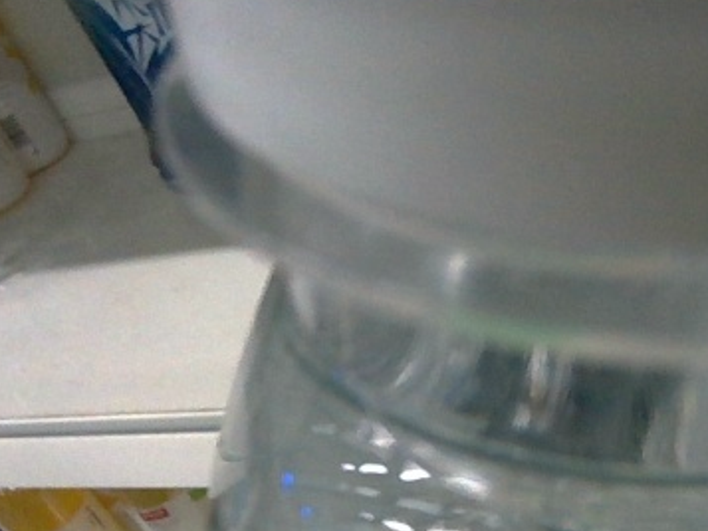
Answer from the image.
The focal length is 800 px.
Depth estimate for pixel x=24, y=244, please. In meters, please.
It's 0.585 m away.
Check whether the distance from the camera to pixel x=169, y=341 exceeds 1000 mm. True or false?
False
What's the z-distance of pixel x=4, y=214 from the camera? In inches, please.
It's roughly 25.2 in from the lens.
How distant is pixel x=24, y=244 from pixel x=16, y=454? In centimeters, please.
21.6 cm or so.
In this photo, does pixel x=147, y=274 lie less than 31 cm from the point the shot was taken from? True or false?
False
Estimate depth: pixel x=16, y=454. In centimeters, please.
Roughly 40.7 cm from the viewpoint.
